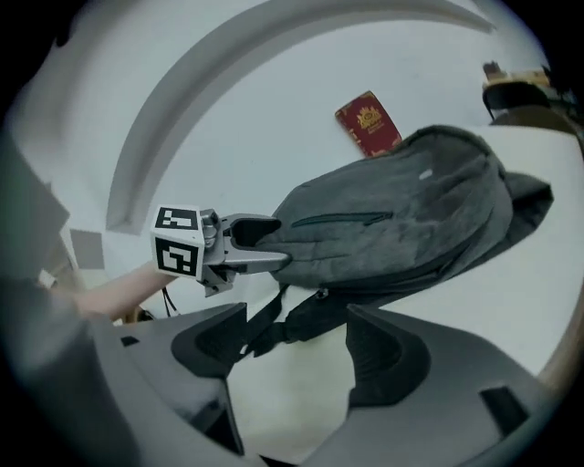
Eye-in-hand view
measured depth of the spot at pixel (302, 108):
0.40 meters.
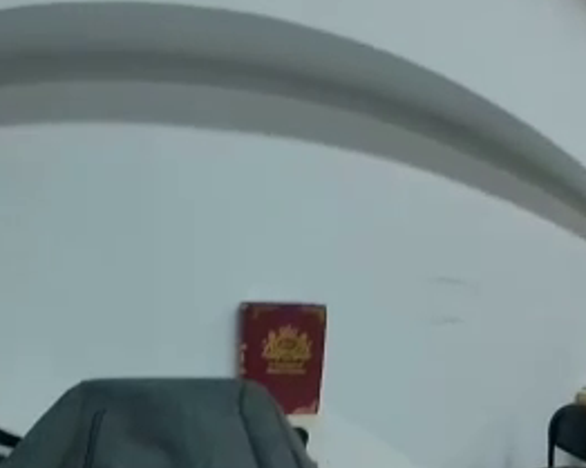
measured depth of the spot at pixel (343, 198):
0.81 meters.
